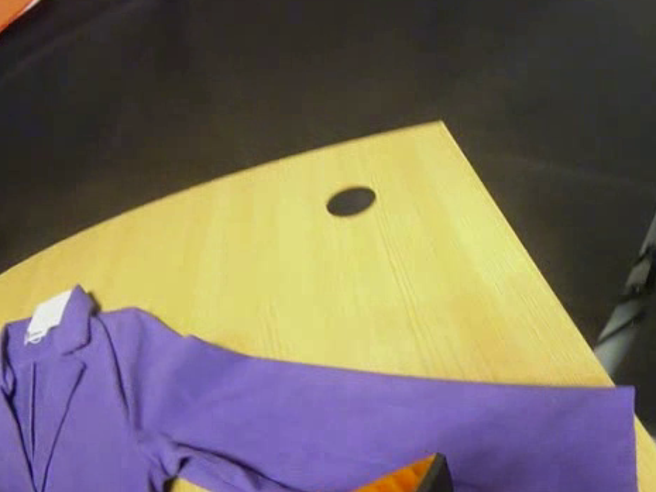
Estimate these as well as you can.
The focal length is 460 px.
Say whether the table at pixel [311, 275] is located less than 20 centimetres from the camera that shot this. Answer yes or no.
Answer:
no
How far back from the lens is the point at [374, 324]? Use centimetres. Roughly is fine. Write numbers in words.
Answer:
thirty-three centimetres
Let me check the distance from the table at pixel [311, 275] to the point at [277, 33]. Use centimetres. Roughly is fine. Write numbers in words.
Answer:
twenty-eight centimetres
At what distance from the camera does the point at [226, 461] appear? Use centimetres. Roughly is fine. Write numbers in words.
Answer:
twenty-eight centimetres
